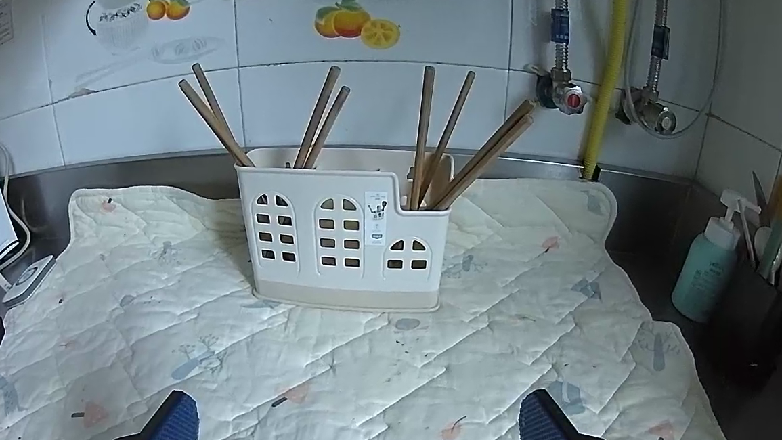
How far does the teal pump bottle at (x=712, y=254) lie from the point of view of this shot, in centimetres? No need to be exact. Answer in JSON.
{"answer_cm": 34}
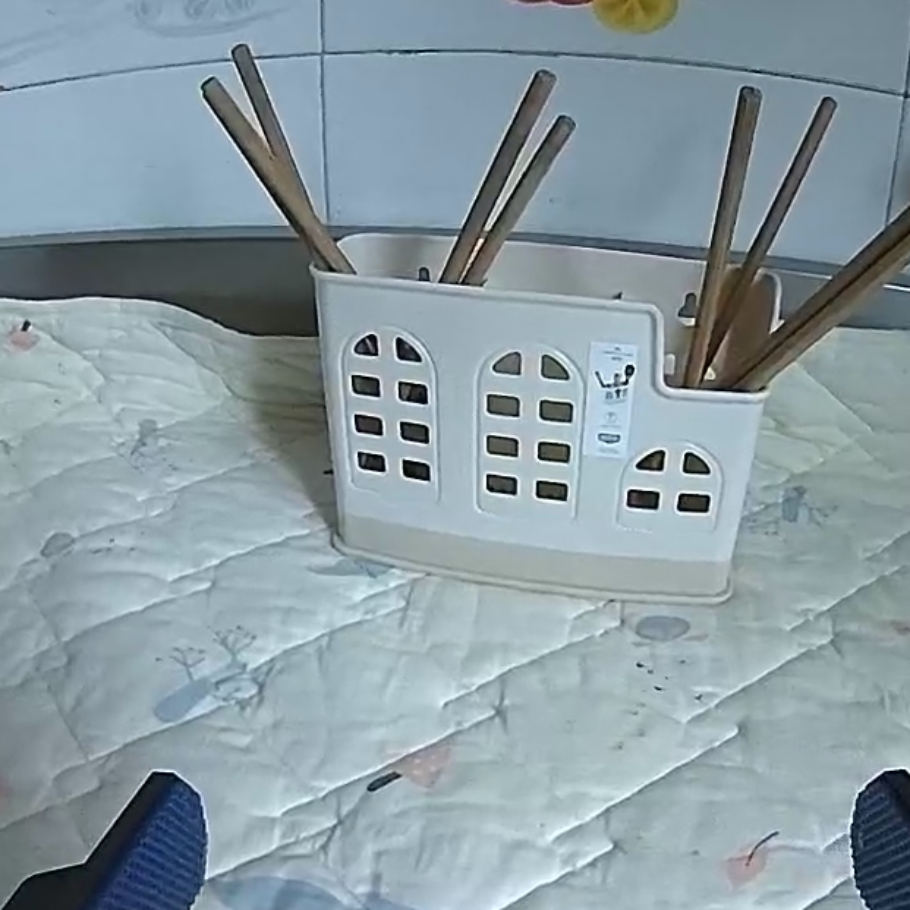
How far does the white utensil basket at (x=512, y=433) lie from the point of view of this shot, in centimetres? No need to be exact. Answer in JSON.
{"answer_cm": 38}
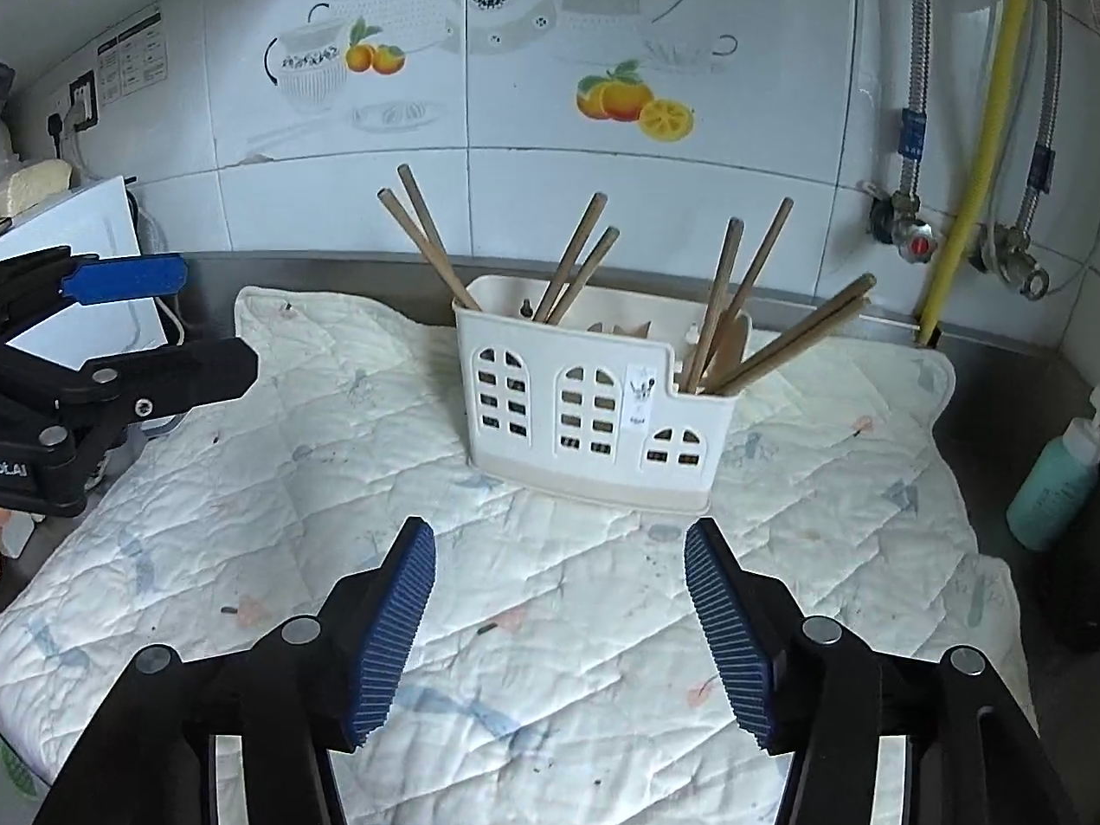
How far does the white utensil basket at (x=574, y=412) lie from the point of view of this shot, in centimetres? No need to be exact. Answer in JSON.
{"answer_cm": 36}
